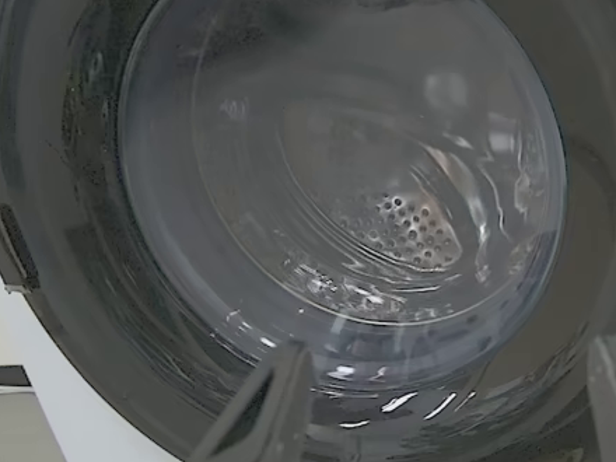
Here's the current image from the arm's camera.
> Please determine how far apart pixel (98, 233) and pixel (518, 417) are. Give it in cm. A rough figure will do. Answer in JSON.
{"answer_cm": 30}
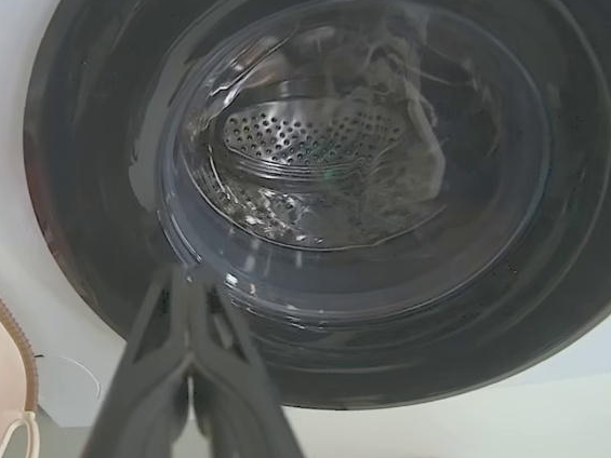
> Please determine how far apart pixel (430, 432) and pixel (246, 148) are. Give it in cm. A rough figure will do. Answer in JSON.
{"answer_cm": 112}
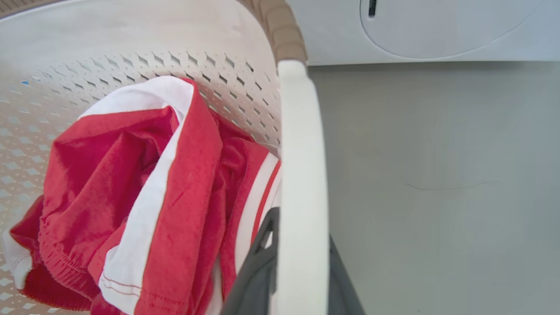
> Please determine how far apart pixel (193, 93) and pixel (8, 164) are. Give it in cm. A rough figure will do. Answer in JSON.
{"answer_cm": 18}
